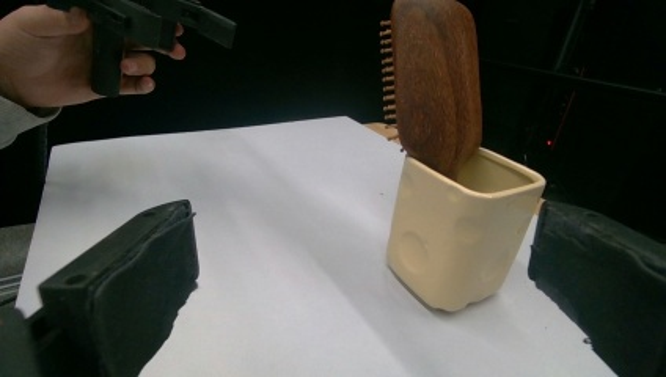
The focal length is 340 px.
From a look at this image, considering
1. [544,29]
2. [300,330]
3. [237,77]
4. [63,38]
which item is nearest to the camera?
[300,330]

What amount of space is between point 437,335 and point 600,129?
1.64m

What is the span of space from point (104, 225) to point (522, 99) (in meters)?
1.62

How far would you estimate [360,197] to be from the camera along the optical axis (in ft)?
1.38

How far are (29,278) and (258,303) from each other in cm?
18.0

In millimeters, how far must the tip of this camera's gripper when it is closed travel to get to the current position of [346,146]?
460

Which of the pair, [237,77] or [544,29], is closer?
[237,77]

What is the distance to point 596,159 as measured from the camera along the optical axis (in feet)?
4.74

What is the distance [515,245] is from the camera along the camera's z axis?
255 mm

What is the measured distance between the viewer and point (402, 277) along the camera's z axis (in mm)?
283

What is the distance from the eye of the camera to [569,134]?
5.331ft

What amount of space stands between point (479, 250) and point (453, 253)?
18 millimetres

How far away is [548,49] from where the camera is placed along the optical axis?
1608 mm

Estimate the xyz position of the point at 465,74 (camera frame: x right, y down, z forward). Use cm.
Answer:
(9.6, -8.2, 24.5)

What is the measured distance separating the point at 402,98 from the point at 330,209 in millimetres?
175

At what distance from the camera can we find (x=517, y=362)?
0.23 m

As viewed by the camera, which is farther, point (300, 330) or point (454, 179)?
point (454, 179)

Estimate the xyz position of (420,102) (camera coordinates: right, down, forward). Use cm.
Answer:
(6.3, -6.1, 24.5)

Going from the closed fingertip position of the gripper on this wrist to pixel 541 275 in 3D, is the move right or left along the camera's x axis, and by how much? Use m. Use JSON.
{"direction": "right", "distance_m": 0.042}

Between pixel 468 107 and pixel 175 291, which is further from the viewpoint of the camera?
pixel 468 107

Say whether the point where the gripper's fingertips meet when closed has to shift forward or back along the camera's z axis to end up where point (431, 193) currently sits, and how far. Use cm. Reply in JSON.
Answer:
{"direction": "forward", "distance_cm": 12.5}

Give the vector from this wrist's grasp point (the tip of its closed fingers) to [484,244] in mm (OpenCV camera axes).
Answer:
(94, 31, 117)

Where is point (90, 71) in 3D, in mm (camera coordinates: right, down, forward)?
(-236, -114, 331)

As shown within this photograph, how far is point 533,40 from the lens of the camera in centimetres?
152.4

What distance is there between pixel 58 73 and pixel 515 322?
1.478 feet

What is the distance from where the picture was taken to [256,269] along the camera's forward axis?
29.4cm

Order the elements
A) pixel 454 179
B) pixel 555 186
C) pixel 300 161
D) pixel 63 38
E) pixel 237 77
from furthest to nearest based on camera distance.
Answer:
pixel 555 186 → pixel 237 77 → pixel 300 161 → pixel 63 38 → pixel 454 179
